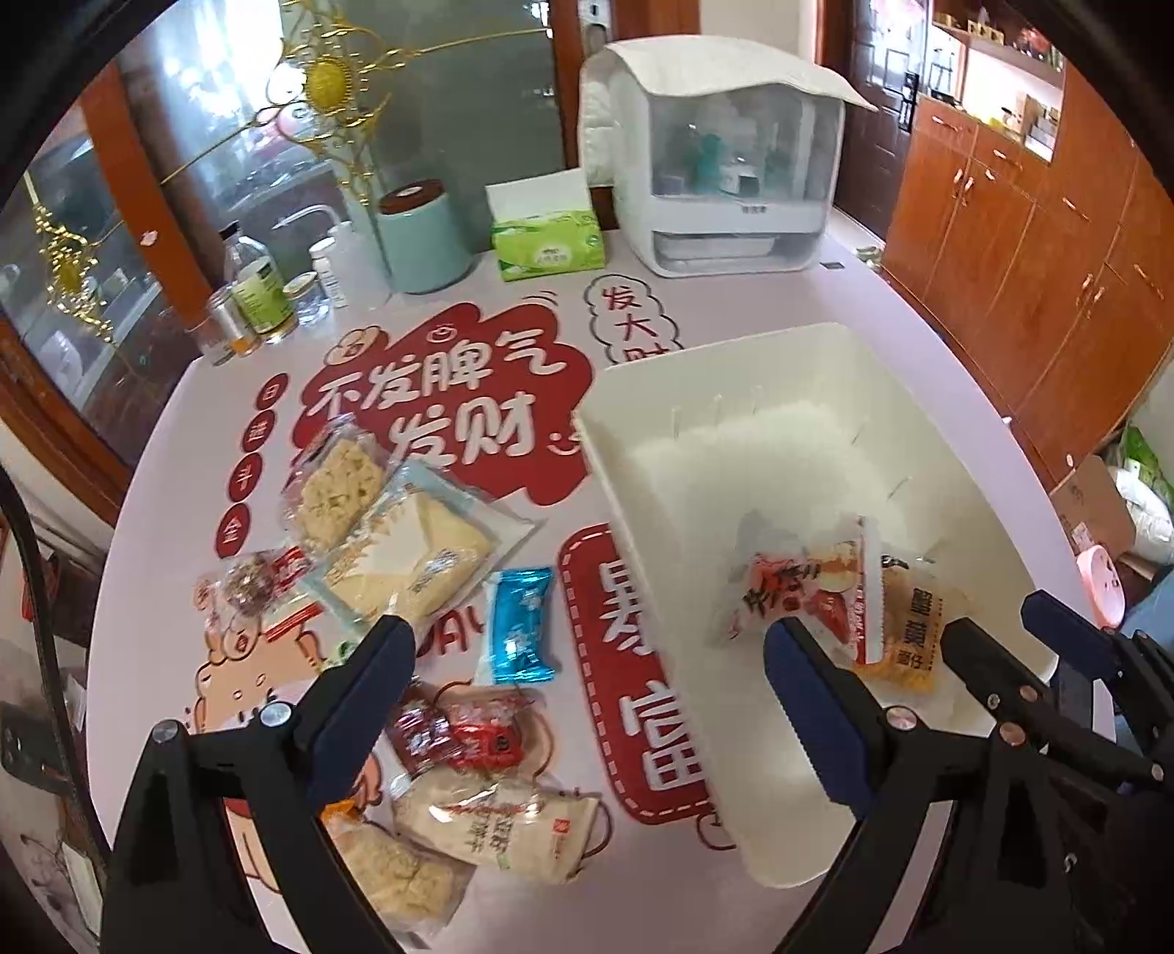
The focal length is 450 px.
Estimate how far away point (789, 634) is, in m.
0.096
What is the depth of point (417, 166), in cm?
45.6
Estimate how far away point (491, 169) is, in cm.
49.0
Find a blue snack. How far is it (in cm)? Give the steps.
Location: (515, 594)
Edges: (488, 627), (543, 625)
Size in the image = √((543 - 488)² + (627 - 625)²) = 55 px
True size ≈ 3.4 cm
Depth = focal length × true size / size in the image = 450 × 3.4 / 55 = 27.8 cm
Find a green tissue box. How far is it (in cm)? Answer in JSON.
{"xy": [556, 243], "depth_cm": 46.2}
